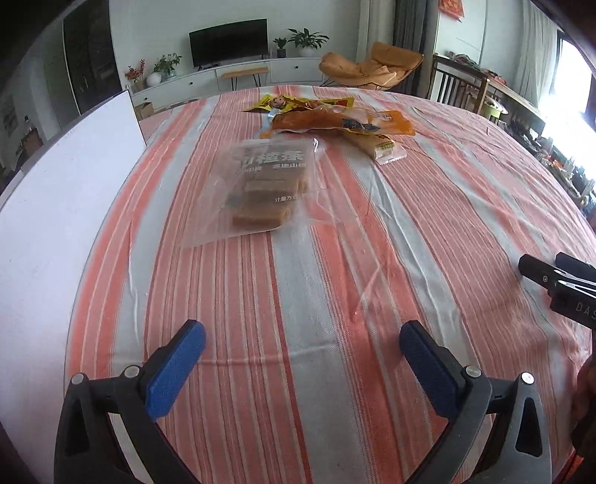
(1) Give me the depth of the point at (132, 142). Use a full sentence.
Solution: In this image, the depth of the point at (132, 142) is roughly 0.204 m.
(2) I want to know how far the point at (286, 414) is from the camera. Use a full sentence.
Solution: The point at (286, 414) has a depth from the camera of 0.084 m.
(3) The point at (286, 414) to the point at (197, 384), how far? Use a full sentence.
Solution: The distance from the point at (286, 414) to the point at (197, 384) is 0.045 m.
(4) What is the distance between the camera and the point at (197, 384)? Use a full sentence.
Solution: Looking through the camera, the point at (197, 384) is about 0.091 m away.
